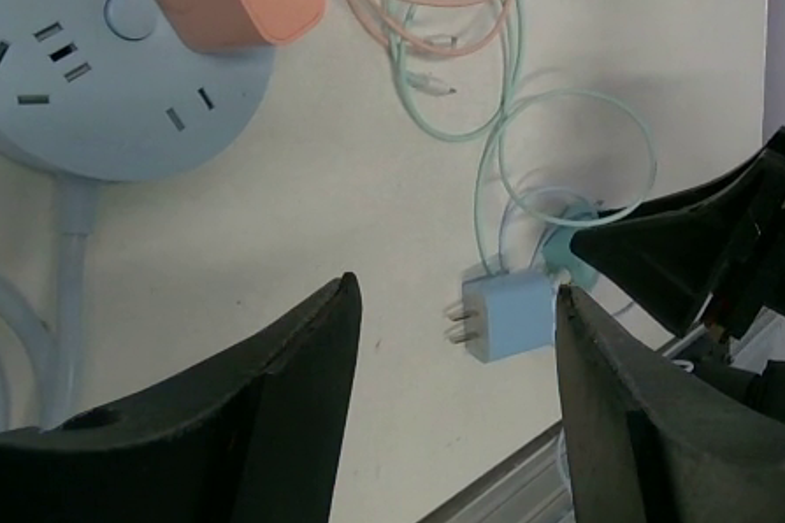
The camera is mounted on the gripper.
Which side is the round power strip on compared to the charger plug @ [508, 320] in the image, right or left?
Left
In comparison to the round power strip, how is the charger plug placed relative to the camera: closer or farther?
Farther
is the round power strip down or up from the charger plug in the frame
Up
